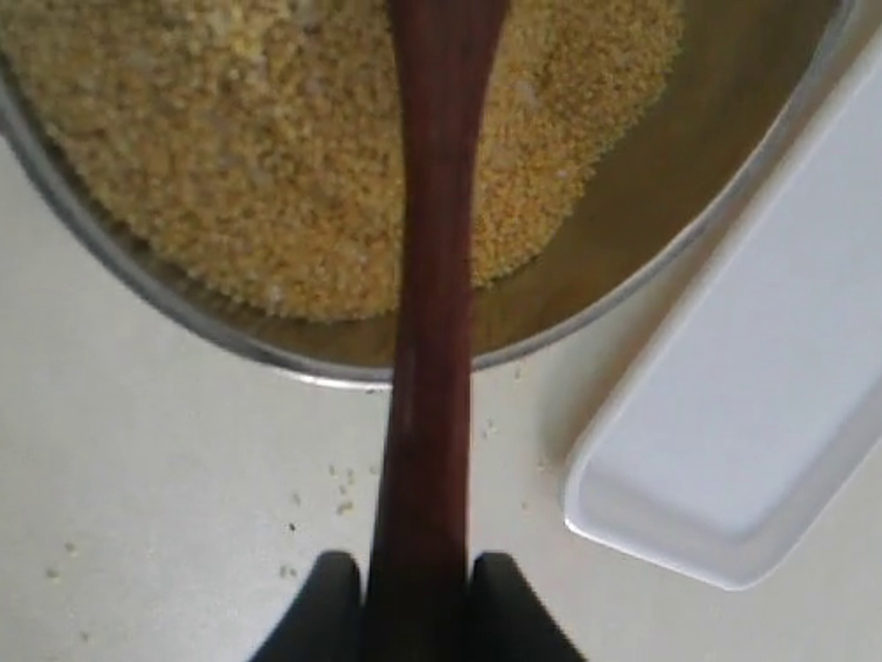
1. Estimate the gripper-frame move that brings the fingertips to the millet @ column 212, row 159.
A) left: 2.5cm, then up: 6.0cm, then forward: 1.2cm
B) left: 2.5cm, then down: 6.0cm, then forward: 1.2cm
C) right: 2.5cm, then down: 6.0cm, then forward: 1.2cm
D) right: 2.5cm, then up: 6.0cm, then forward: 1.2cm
A
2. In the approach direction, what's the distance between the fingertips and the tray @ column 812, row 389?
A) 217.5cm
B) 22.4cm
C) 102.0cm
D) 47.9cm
B
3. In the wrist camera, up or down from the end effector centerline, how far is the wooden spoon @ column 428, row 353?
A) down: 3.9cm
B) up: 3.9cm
B
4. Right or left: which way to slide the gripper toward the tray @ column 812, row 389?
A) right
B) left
A
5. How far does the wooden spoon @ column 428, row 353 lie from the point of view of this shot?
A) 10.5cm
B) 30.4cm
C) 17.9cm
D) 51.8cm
A
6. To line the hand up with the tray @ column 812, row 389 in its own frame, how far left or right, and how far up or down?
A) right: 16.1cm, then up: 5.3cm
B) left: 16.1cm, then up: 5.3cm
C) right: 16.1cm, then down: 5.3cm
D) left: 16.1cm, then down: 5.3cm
C
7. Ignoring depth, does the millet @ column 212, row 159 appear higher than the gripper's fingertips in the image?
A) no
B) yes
B
